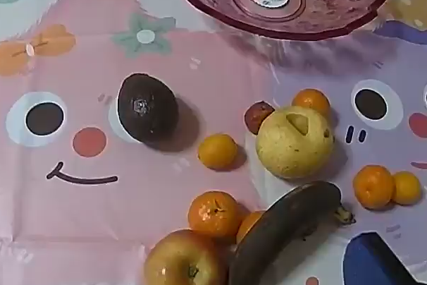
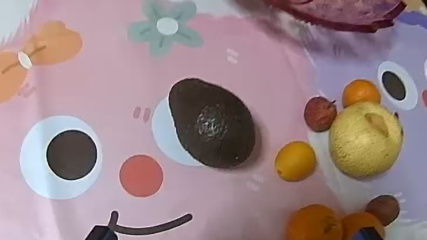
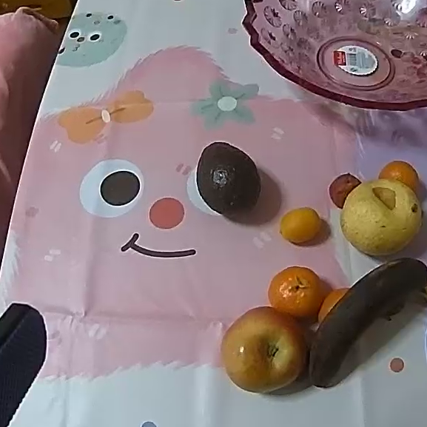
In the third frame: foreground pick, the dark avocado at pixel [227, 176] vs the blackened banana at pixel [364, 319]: blackened banana
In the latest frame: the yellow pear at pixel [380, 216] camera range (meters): 0.359
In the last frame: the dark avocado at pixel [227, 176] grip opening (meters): 0.058
